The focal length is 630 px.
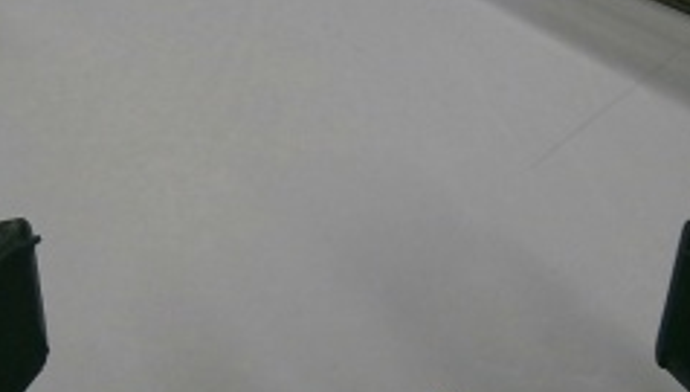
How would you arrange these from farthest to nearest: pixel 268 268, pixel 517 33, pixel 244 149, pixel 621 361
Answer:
pixel 517 33 → pixel 244 149 → pixel 268 268 → pixel 621 361

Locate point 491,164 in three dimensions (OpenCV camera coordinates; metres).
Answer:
(0.045, -0.010, 0.202)

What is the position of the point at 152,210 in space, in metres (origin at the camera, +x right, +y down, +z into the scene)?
(-0.061, 0.005, 0.196)

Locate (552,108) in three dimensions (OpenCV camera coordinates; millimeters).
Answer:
(68, -29, 216)

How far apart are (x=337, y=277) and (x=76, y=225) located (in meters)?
0.086

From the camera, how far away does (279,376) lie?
0.157m

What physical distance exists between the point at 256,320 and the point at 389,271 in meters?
0.039

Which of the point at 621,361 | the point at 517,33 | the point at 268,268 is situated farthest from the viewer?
the point at 517,33

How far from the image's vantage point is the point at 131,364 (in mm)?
161

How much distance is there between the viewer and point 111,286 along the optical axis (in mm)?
178

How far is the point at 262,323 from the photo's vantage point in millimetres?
167

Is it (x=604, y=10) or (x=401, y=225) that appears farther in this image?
(x=604, y=10)

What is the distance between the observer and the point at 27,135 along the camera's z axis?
223 millimetres

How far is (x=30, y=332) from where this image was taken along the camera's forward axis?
0.078m

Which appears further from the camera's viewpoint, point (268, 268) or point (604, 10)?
point (604, 10)

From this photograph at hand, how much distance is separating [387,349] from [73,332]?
0.086m

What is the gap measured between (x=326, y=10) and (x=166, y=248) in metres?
0.130

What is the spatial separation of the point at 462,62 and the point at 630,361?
12.2 centimetres

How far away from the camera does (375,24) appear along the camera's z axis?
0.255 m

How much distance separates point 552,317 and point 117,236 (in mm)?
127

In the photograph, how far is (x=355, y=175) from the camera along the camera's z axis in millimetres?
202

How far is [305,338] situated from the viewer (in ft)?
0.538

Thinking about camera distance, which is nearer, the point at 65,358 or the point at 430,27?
the point at 65,358
